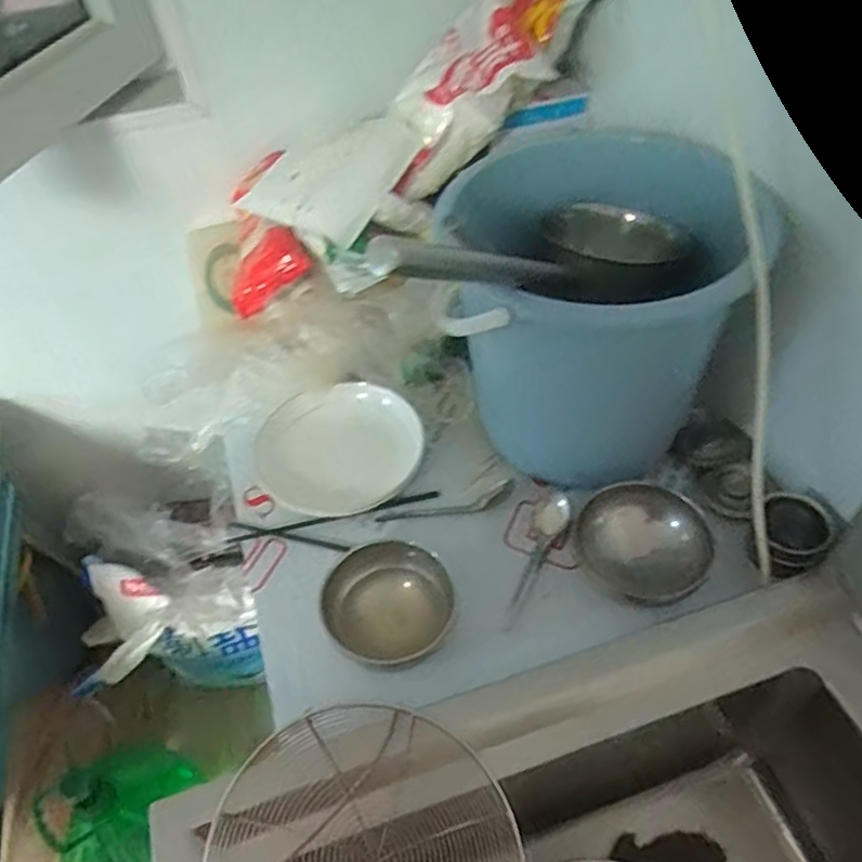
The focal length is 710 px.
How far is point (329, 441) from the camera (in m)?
0.842
